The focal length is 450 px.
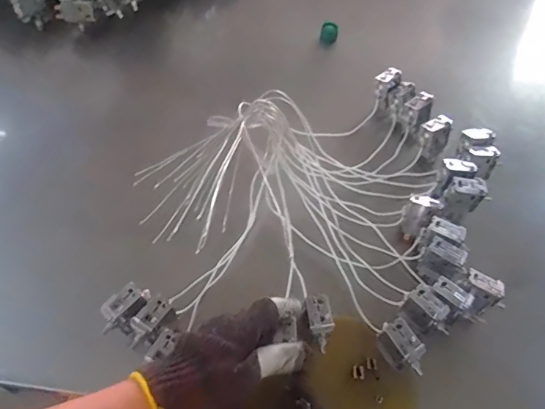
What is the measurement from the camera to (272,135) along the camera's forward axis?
547 millimetres

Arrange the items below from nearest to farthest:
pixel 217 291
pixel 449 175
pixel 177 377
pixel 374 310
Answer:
pixel 177 377
pixel 374 310
pixel 449 175
pixel 217 291

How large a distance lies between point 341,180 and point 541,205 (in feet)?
0.910

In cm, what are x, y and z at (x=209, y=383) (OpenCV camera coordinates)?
(-5.0, 14.4, 36.6)

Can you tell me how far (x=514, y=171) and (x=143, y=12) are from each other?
689mm

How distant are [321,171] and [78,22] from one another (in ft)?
1.600

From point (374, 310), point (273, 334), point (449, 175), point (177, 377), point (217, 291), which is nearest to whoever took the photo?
point (177, 377)

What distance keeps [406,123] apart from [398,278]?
241 mm

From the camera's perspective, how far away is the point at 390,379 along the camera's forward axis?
0.464 m

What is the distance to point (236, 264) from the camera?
60.4 centimetres

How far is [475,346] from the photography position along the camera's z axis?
0.615m

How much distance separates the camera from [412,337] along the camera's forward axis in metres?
0.432

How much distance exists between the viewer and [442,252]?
49.1 centimetres

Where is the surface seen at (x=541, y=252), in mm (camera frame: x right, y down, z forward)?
(362, 64, 602)

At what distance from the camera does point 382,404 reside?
0.450m

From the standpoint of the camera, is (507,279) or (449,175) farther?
(507,279)

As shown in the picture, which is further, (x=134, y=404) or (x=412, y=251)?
(x=412, y=251)

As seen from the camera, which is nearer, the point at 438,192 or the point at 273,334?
the point at 273,334

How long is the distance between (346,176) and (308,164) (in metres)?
0.065

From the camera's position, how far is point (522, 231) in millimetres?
618

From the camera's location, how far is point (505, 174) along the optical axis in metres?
0.648

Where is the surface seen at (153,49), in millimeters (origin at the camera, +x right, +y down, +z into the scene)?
(-227, -296, 873)

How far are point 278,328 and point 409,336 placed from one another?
0.126 meters
